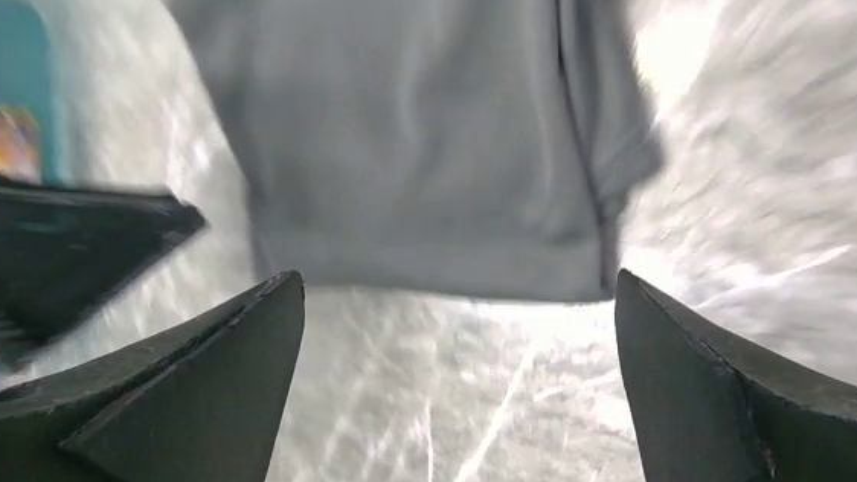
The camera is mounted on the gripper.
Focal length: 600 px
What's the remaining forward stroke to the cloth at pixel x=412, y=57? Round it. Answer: 17 centimeters.
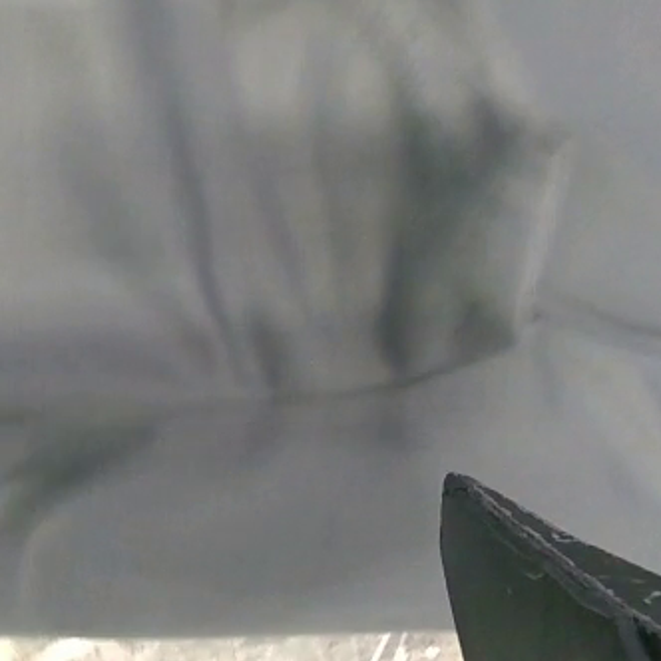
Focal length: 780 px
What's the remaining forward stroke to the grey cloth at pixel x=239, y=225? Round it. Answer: 7 centimeters.
